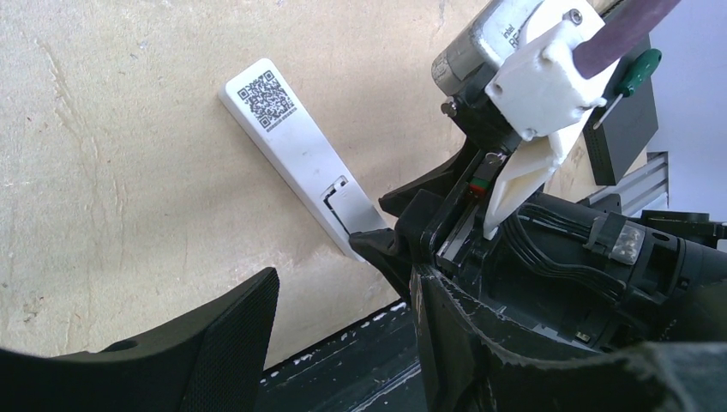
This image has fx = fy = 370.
Depth-wise, of pixel x=290, y=269 and pixel x=702, y=167, the nearer is pixel x=290, y=269.
With pixel x=81, y=162 set to zero depth, pixel x=699, y=121 sits at 15.2 inches.
In the real scene, pixel x=555, y=271 and pixel x=699, y=121 are separated by 25.4 inches, point to point.
